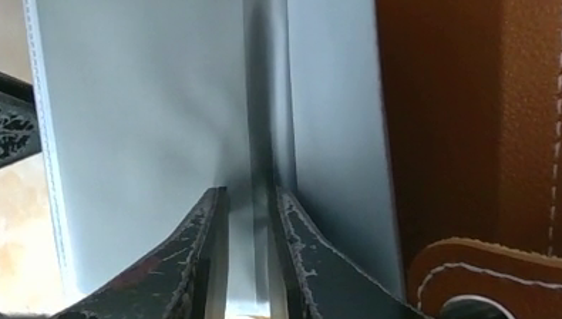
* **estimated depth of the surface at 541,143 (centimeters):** 11.0
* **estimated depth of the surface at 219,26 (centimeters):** 13.8
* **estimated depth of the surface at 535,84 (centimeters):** 10.8
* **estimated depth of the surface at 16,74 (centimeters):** 20.4
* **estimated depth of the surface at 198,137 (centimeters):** 14.8
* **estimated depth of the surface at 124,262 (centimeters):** 16.4
